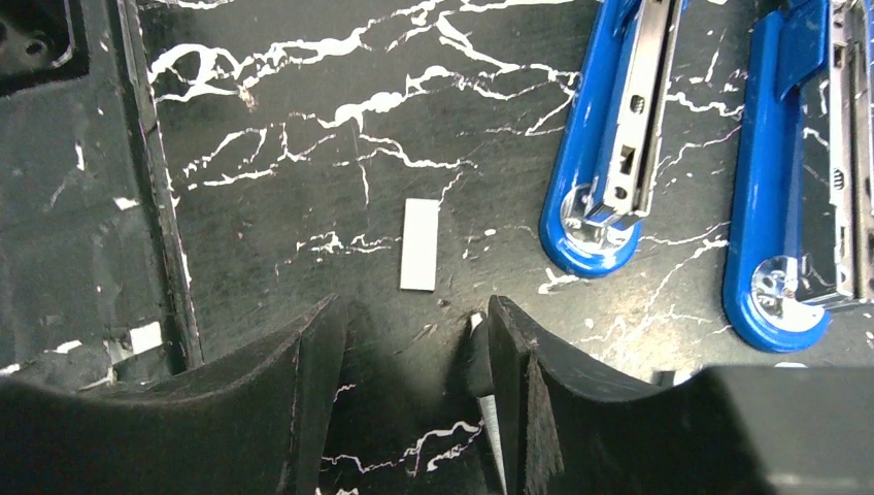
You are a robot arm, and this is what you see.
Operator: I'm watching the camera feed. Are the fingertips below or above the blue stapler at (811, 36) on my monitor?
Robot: below
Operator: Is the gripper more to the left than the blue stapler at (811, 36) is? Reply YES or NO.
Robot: YES
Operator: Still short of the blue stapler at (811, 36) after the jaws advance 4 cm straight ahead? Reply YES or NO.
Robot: YES
